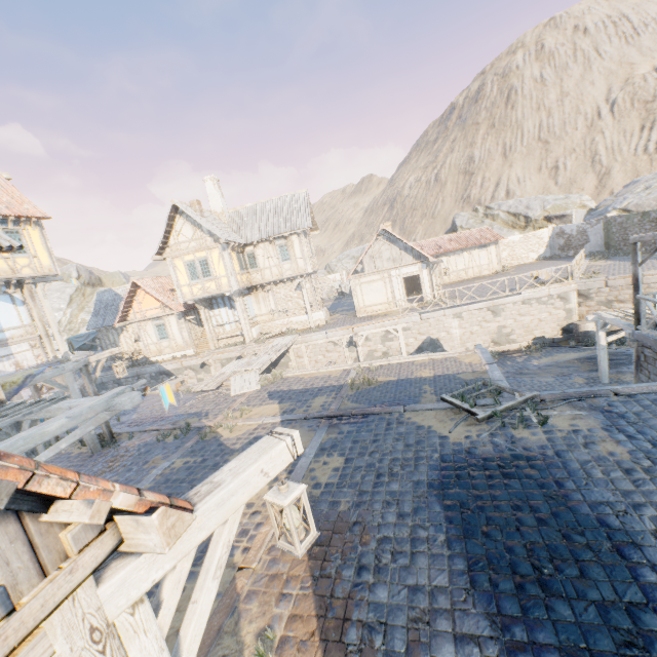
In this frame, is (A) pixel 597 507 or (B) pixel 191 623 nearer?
(B) pixel 191 623

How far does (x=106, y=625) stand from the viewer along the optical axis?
161cm

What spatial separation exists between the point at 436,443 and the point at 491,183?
6714 cm

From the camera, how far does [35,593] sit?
136cm

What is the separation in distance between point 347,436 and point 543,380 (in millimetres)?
12300

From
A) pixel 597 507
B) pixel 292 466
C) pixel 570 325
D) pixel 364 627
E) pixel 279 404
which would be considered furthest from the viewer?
pixel 570 325

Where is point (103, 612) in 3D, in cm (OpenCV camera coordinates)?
(-110, 138, 160)

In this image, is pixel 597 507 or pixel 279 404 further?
pixel 279 404

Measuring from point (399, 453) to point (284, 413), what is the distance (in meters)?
4.46

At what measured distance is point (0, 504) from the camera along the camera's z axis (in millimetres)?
1104

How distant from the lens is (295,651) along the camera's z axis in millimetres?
3773

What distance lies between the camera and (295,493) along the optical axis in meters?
2.84

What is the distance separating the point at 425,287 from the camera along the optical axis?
23656 mm

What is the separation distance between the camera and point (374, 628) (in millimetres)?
3820

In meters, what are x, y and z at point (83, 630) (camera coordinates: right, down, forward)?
(-1.13, 1.39, 1.51)

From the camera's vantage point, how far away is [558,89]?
63594 millimetres

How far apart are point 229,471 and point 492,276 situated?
3198cm

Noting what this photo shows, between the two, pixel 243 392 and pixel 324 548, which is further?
pixel 243 392

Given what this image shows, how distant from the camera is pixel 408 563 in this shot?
178 inches

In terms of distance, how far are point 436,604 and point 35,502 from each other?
4.40 metres

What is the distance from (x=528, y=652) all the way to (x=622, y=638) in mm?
923

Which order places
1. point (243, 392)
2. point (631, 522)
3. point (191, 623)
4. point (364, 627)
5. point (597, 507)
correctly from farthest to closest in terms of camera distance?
point (243, 392) → point (597, 507) → point (631, 522) → point (364, 627) → point (191, 623)

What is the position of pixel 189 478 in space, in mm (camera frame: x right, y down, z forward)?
(-3331, 3602, 7867)
